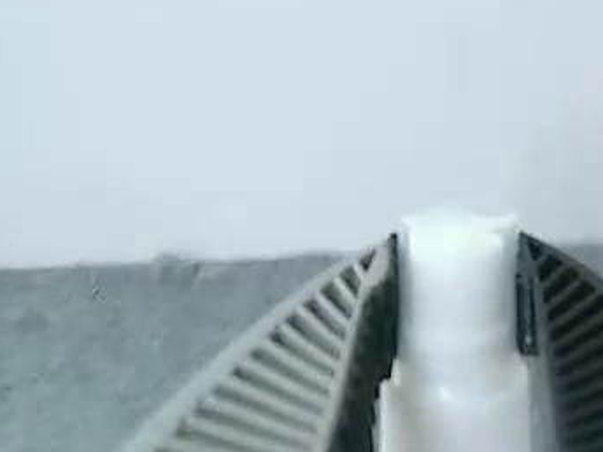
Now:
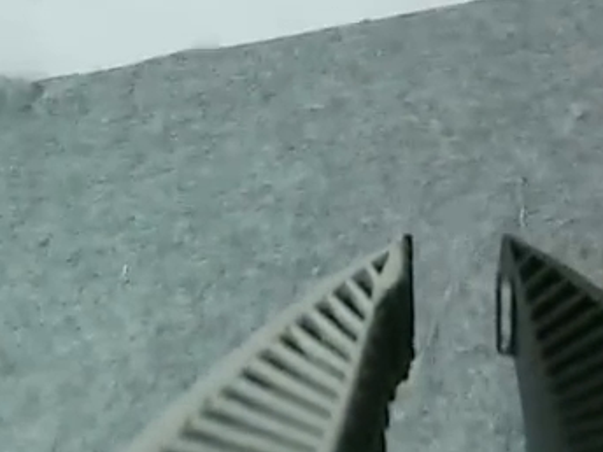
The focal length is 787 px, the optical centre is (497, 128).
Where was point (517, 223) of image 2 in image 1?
hidden
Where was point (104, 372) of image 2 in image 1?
out of view
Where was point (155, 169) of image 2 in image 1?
hidden
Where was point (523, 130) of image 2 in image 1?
hidden
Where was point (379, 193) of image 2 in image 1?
hidden
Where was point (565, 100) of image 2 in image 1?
out of view
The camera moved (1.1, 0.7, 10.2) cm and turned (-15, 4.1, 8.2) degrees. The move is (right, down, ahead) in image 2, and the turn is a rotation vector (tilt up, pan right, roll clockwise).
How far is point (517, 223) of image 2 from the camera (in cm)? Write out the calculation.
In image 1: hidden, so can't triangulate
Estimated depth ≈ 33.7 cm
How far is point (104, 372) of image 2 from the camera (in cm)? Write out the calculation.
In image 1: out of view, so can't triangulate
Estimated depth ≈ 31.1 cm
